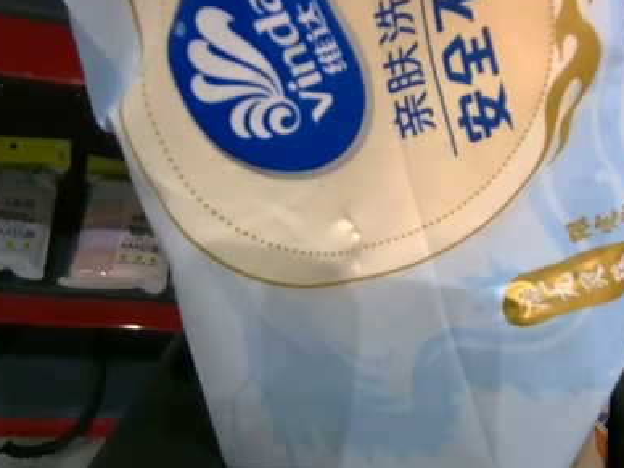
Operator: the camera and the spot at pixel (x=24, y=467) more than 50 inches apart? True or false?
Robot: false
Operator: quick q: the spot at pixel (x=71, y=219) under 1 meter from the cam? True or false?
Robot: true
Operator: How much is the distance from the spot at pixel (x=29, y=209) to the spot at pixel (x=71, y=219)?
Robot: about 53 millimeters
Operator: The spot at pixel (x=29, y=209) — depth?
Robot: about 749 millimeters
